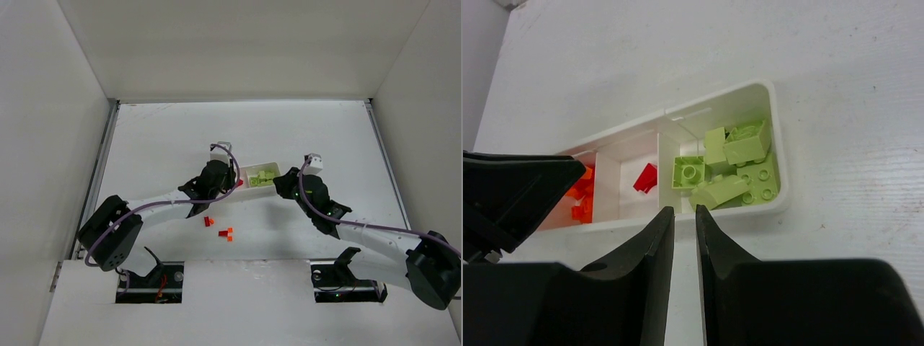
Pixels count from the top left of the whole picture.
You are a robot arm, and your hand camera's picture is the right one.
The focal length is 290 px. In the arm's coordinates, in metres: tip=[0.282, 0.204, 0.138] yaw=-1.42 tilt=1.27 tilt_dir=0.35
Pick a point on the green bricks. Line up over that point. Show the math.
Green bricks: pixel (731, 164)
Going straight down, the gripper lands at: (761, 235)
Gap right in the image ≈ -0.009 m
Gap up in the image ≈ 0.056 m
Image right, in the arm's axes = (cos(yaw), sin(yaw)) = (cos(-1.42), sin(-1.42)) = (0.150, -0.989)
Image up, in the arm's axes = (-sin(yaw), cos(yaw)) = (0.989, 0.150)
Move = gap right * image right + gap up * image up = -0.009 * (0.150, -0.989) + 0.056 * (0.989, 0.150) = (0.054, 0.017) m
New position = tip + move = (0.282, 0.204) + (0.054, 0.017) = (0.336, 0.221) m
Length of the move = sqrt(0.054^2 + 0.017^2) = 0.057 m
Lined up before moving (within 0.02 m)? 0.057 >= 0.02, so no
